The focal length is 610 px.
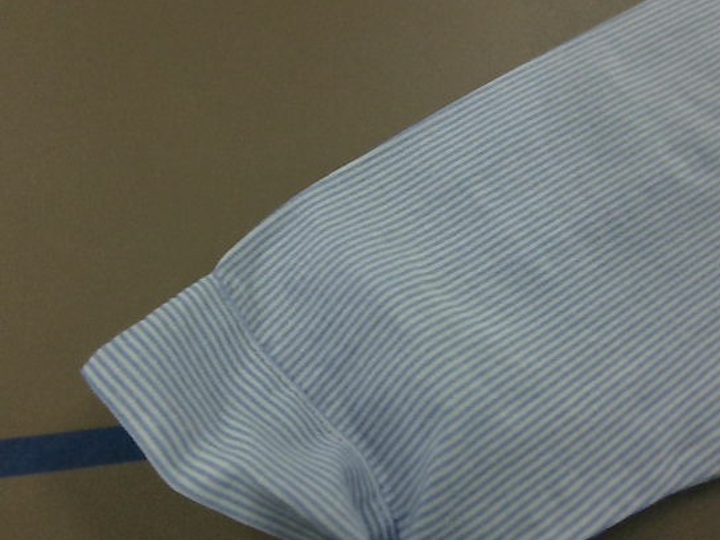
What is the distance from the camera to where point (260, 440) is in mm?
166

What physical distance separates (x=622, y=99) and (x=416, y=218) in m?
0.09

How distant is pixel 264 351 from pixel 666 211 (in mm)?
143

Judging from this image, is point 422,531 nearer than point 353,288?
Yes

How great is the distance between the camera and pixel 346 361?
7.10 inches

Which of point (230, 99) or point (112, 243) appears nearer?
point (112, 243)

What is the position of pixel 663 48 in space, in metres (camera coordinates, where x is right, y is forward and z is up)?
(0.116, 0.237, 0.085)

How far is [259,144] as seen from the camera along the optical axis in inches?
8.05

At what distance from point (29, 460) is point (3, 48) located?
13.8 cm

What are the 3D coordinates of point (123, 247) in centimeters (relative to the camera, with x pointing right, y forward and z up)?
(-7.3, 18.7, 0.7)

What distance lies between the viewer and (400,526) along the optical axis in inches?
6.52

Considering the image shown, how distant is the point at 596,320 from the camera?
19.5 cm

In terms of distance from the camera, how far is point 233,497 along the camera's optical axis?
15.6 centimetres

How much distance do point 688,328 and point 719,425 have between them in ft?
0.10

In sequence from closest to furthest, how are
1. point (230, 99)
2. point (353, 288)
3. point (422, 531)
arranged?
point (422, 531)
point (353, 288)
point (230, 99)

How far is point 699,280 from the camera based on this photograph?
0.670ft

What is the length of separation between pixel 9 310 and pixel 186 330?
0.05m

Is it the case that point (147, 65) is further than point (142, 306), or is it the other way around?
point (147, 65)

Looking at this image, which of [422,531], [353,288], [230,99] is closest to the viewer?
[422,531]

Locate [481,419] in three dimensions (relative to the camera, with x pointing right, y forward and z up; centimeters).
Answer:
(3.4, 17.2, -4.2)

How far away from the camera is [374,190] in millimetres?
203

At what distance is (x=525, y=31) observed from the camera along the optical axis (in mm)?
233

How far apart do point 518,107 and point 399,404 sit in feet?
0.38
